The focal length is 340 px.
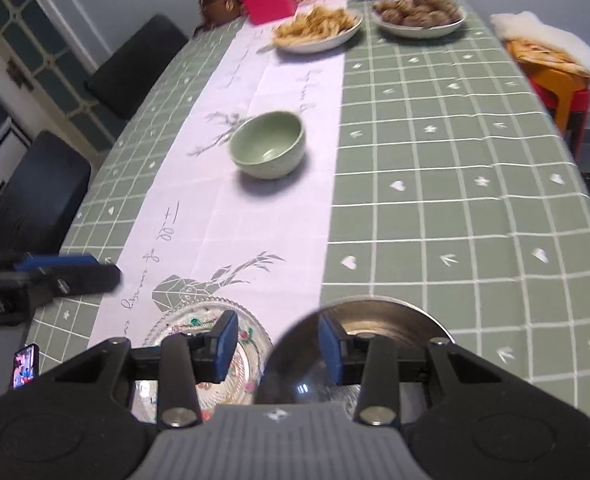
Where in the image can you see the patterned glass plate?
(198, 323)

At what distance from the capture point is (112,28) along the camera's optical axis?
99.7 centimetres

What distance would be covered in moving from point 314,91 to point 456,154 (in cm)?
26.1

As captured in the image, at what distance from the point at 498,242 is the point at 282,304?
0.224 meters

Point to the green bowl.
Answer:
(268, 148)

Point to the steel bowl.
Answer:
(379, 309)

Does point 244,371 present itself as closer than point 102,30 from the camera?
Yes

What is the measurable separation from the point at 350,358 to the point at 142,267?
1.266 ft

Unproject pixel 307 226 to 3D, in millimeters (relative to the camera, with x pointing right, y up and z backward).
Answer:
(14, 15, -370)

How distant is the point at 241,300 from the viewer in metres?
0.343

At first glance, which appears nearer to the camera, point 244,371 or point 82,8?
point 244,371

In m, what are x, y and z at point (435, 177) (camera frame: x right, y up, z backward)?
(0.159, 0.070, -0.355)

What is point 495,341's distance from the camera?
24.5 centimetres

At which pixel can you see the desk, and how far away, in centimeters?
[442,151], 37.1 centimeters

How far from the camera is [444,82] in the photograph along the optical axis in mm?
439

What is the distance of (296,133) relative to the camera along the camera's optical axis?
1.347 feet

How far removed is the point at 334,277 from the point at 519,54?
2.825 ft

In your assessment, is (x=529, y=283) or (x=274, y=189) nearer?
(x=529, y=283)

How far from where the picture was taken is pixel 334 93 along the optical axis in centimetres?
49.4

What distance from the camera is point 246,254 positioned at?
0.373 meters

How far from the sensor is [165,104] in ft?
2.179
